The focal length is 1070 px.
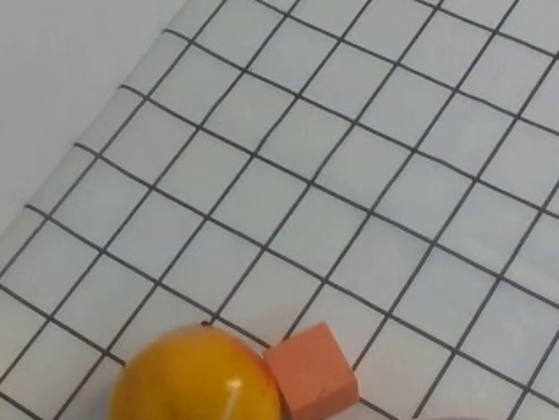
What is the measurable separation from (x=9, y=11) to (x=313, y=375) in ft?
0.777

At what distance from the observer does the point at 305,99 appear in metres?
0.642

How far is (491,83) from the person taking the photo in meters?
0.628

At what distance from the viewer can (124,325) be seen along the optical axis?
0.586 meters

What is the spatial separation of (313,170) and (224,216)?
2.26 inches

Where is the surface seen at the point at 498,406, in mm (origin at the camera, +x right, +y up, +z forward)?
(107, -97, 528)

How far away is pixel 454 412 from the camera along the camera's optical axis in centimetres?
52.9

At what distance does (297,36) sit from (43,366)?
0.253m

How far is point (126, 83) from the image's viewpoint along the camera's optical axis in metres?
0.668

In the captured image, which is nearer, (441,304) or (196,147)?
(441,304)

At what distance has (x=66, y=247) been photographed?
61.6 centimetres

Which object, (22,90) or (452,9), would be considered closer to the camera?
(22,90)

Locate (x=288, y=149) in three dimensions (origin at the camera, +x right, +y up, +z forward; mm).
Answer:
(5, 36, 627)

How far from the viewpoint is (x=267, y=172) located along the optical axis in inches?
24.47

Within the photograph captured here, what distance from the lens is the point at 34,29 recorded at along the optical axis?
56.7 cm

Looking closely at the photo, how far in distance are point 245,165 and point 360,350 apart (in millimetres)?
137

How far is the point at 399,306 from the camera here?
56.4cm

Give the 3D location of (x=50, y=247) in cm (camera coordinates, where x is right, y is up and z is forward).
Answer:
(-13.2, -2.2, 61.7)

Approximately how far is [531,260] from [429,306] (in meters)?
0.060

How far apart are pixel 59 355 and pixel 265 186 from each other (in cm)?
14.9
